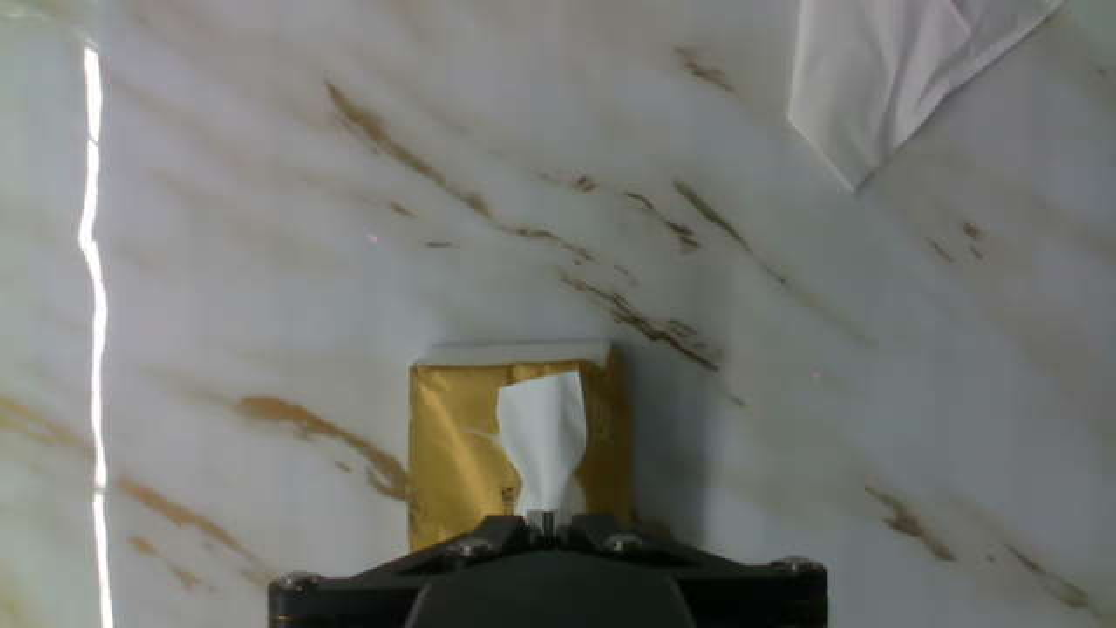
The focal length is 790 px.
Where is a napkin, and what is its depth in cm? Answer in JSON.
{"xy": [543, 435], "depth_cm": 29.7}
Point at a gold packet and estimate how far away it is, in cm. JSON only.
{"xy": [457, 443], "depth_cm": 32.4}
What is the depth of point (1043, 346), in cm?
37.1
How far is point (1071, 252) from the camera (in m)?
0.368
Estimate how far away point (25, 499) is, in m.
0.384
